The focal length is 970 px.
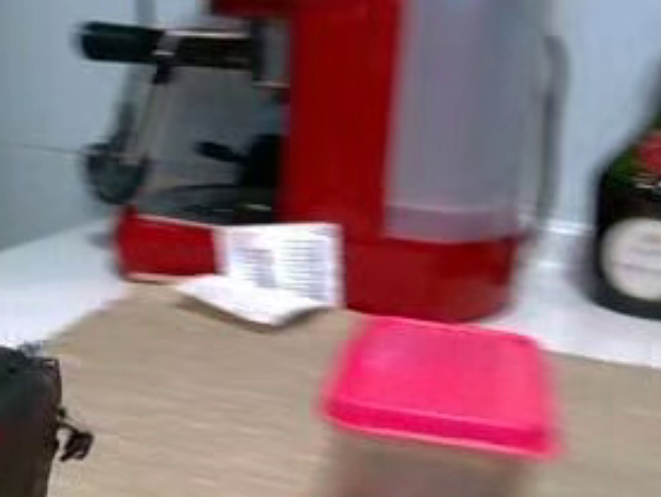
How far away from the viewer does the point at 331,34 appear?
1.839 ft

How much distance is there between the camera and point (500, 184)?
1.926 feet

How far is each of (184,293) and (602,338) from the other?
0.257 meters

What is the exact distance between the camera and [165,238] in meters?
0.603

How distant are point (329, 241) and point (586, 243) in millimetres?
261

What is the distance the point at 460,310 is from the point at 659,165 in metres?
0.169

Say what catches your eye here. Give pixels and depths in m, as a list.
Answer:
- container (429,483): 0.257 m

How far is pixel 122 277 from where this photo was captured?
2.046ft

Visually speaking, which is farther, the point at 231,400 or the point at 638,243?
the point at 638,243

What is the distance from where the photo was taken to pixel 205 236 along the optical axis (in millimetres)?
596

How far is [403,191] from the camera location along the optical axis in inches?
22.28

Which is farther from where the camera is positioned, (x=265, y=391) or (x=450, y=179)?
(x=450, y=179)

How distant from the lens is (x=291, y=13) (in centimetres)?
58.4

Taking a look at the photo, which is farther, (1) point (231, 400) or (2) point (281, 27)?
(2) point (281, 27)

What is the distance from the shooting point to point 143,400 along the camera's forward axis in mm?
412

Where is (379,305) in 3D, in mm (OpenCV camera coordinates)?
(28, 34, 577)

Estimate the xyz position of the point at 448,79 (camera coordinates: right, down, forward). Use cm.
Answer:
(6.6, -9.5, 55.3)

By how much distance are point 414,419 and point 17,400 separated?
0.571ft
